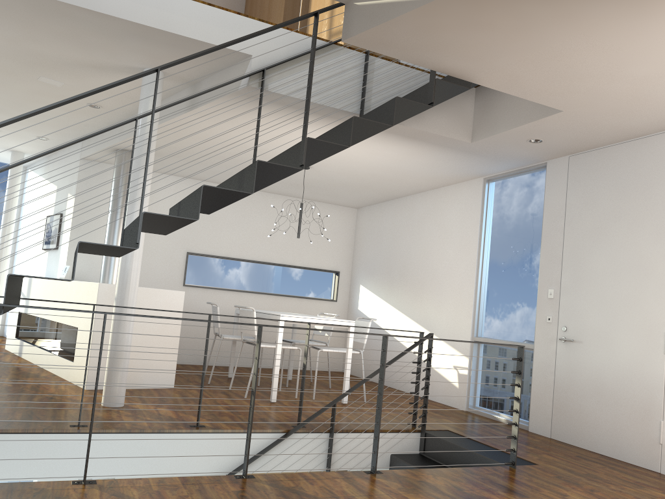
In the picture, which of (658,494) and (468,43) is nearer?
(468,43)

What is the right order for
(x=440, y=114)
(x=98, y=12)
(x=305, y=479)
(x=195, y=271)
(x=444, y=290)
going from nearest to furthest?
(x=305, y=479) < (x=98, y=12) < (x=440, y=114) < (x=444, y=290) < (x=195, y=271)

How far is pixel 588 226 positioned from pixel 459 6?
7.71 ft

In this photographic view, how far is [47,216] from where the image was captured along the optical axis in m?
7.09

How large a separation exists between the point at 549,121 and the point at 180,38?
246 cm

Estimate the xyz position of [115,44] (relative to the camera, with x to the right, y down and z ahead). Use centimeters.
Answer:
(-142, -145, 379)

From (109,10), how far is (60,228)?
151 inches

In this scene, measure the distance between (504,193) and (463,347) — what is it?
1.48 m

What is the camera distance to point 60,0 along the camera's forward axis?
3.28 meters

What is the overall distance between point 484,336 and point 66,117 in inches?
177

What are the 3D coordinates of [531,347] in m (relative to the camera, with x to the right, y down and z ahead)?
(1.62, 0.67, 4.68)

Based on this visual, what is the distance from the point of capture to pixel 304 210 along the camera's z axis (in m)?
7.50

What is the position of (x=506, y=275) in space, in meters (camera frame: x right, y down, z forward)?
(1.55, 0.09, 5.13)

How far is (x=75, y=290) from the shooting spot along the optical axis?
16.4 ft

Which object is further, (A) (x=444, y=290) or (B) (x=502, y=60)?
(A) (x=444, y=290)

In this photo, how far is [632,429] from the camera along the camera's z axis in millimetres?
3768

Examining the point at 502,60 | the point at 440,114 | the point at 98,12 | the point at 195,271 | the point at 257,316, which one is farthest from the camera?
the point at 195,271

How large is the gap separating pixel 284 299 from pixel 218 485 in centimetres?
486

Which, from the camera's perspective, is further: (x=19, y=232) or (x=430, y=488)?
(x=19, y=232)

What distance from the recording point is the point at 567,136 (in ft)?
13.5

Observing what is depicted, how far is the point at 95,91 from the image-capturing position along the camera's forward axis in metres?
2.51

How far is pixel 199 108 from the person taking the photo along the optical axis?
14.0 feet

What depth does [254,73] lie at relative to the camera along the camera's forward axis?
3722mm
